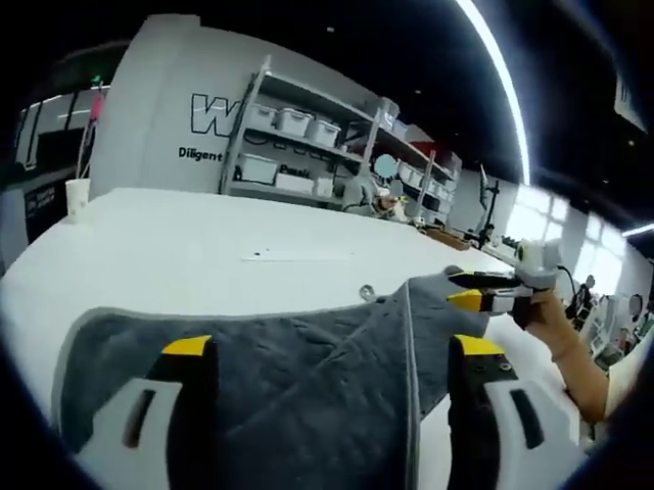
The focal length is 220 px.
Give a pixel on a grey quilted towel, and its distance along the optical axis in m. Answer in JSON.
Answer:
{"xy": [296, 393], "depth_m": 0.125}

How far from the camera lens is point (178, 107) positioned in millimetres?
1489

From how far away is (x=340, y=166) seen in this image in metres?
2.999

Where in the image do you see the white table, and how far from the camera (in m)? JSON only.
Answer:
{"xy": [184, 250], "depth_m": 0.285}

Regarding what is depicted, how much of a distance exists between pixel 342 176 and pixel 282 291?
2996 mm

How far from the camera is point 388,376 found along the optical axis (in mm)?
157

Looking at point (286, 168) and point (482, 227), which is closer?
point (482, 227)

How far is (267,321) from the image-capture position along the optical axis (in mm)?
197

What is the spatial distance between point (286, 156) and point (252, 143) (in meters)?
0.483

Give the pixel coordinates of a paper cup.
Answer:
[75,199]

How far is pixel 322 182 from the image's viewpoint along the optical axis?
255.8 cm

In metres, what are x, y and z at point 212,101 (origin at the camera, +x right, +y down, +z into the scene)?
(-1.313, -1.582, 1.710)

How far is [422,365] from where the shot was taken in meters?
0.179

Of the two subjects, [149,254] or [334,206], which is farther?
[334,206]

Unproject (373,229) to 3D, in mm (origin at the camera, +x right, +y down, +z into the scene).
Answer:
(186, -72, 943)

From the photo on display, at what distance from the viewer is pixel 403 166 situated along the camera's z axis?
3027 mm

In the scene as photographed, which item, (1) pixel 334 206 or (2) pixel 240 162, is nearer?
(2) pixel 240 162

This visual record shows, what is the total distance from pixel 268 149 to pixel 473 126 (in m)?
3.526

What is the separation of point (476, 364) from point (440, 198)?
454.2 cm

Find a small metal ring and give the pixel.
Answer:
(366, 293)

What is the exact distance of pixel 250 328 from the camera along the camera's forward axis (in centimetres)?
18.0
